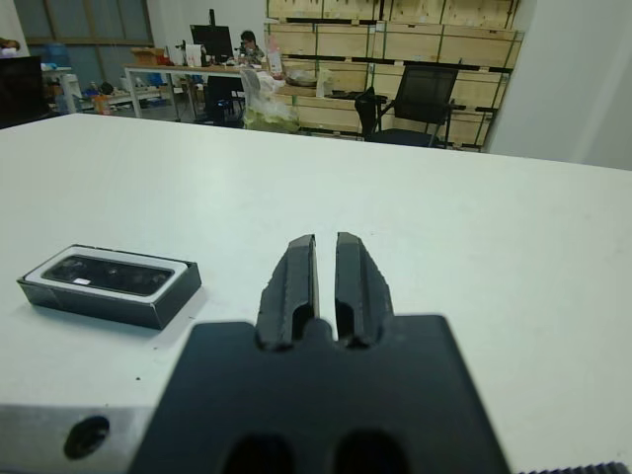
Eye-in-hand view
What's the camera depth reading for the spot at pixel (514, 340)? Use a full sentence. The depth of the spot at pixel (514, 340) is 197 mm.
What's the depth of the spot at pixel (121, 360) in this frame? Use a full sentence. The spot at pixel (121, 360) appears at a camera distance of 170 mm.
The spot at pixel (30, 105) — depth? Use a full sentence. The spot at pixel (30, 105) sits 1750 mm from the camera.
